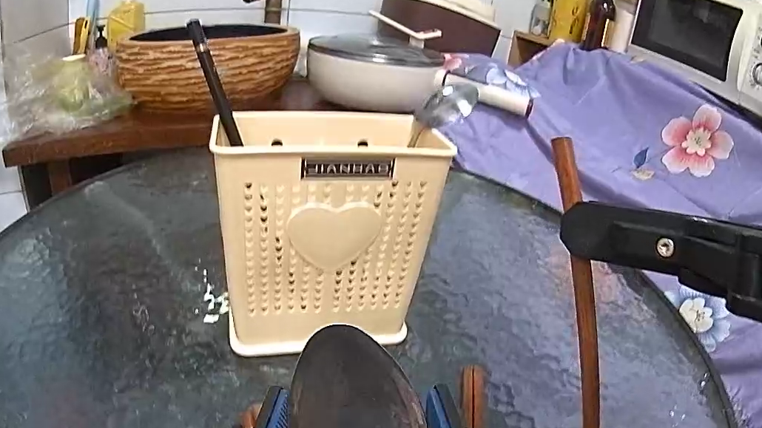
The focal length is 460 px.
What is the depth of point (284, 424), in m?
0.11
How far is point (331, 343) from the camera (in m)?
0.12
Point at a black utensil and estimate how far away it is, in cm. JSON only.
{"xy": [195, 24], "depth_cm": 24.1}
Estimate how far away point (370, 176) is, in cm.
25.2
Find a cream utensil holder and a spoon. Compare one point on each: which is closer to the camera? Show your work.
Cream utensil holder: pixel (326, 204), depth ≈ 25.7 cm
Spoon: pixel (359, 427), depth ≈ 11.5 cm
Compare the depths: 11.5 < 25.7
Answer: spoon
